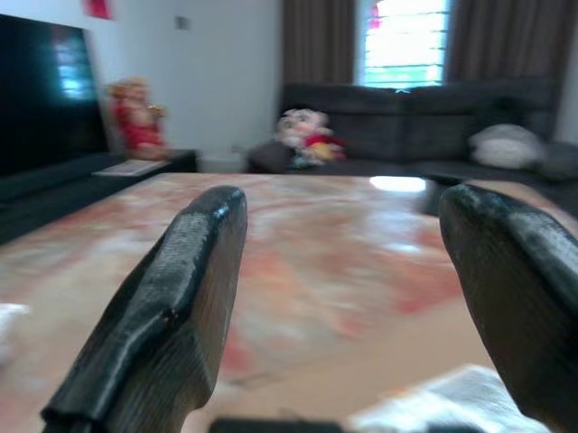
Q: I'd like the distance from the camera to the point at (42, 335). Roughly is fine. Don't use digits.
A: thirty-six centimetres
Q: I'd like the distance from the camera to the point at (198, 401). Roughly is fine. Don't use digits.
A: seven centimetres
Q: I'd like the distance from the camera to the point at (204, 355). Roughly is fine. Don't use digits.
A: six centimetres
